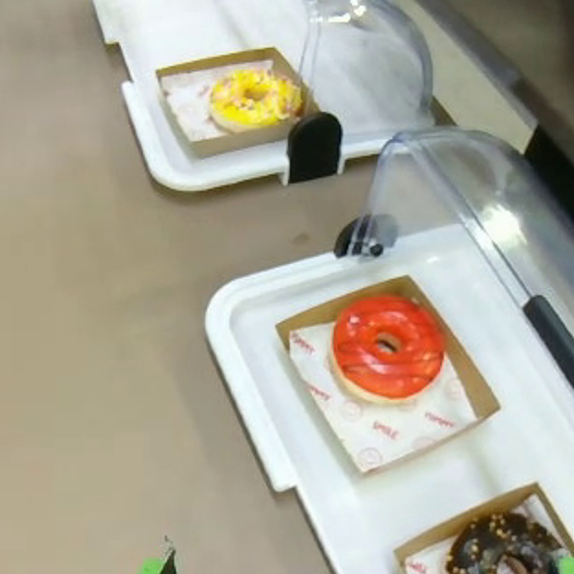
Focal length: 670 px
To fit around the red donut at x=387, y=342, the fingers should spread 8.9 centimetres.
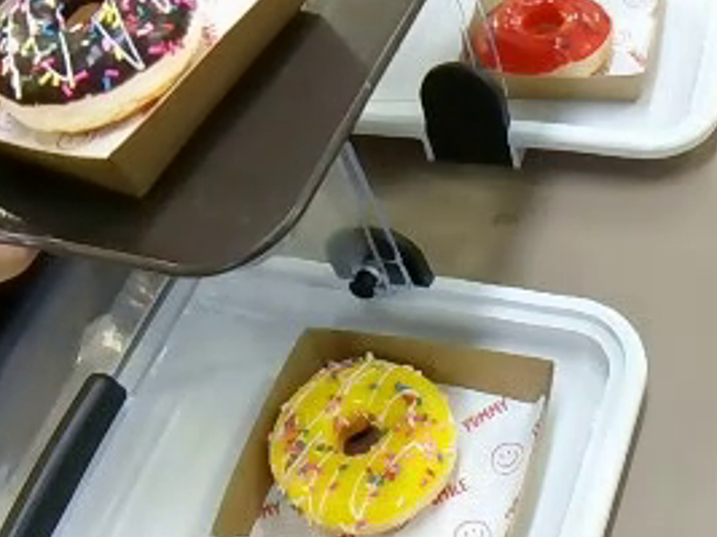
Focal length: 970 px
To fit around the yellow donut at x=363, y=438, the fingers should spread 9.0 centimetres.
